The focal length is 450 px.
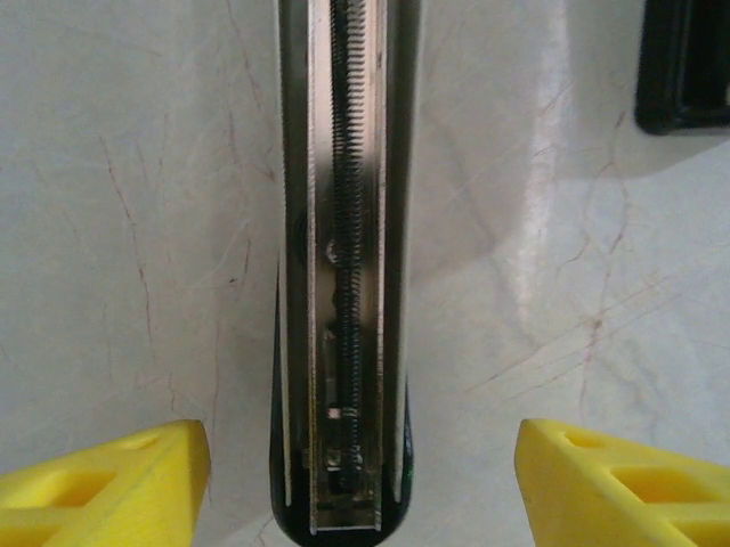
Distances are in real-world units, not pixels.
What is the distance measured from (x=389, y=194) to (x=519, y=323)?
5.7cm

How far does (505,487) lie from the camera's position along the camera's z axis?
0.122 metres

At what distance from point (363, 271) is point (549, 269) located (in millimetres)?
56

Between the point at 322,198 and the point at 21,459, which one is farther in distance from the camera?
the point at 21,459

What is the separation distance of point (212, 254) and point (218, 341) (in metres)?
0.020

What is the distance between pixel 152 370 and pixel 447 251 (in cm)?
7.4

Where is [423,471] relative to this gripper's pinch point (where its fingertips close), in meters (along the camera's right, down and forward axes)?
(0.016, 0.017, 0.025)

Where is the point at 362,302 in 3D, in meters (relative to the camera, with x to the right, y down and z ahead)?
(0.001, 0.005, 0.079)

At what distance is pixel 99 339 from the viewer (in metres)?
0.100

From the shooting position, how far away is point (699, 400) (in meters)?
0.123

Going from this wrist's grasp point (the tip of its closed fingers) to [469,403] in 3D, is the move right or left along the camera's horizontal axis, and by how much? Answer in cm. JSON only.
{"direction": "right", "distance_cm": 2.8}

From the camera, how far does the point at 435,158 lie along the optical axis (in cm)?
10.0

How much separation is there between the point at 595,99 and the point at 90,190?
11.3 centimetres

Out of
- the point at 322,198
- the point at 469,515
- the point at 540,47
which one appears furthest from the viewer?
the point at 469,515

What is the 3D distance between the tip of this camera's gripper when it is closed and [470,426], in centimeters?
3.7

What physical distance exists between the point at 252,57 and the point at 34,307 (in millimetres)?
71

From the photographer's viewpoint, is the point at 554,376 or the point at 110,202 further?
the point at 554,376

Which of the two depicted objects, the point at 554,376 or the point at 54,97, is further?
the point at 554,376

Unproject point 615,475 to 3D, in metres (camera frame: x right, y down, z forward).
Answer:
(0.039, 0.031, 0.068)

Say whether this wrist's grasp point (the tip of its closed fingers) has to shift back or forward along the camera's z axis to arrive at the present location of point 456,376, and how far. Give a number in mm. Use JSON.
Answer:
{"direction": "forward", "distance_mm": 20}

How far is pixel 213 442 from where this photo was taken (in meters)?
0.108

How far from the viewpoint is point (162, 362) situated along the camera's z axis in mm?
103

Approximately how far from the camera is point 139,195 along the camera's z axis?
0.094 metres

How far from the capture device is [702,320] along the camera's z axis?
0.386ft

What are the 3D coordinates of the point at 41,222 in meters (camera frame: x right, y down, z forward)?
(-0.066, -0.011, 0.093)

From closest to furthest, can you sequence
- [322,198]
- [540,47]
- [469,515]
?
[322,198], [540,47], [469,515]

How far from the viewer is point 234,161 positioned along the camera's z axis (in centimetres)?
9.5
